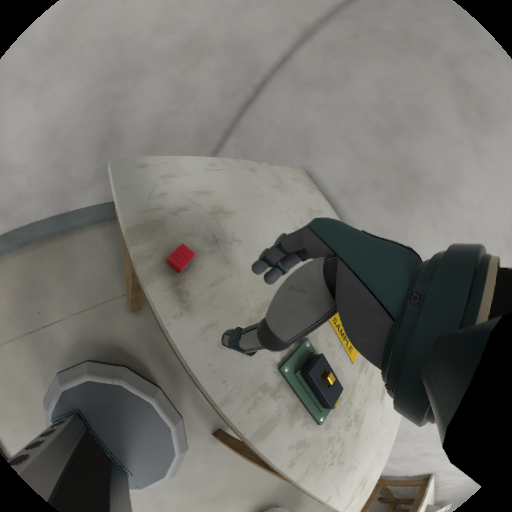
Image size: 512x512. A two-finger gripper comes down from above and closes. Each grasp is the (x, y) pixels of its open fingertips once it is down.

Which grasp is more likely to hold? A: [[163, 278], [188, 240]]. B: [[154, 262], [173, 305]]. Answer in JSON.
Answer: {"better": "A", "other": "misses"}

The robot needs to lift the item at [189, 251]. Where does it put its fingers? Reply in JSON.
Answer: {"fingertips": [[166, 247], [193, 272]]}

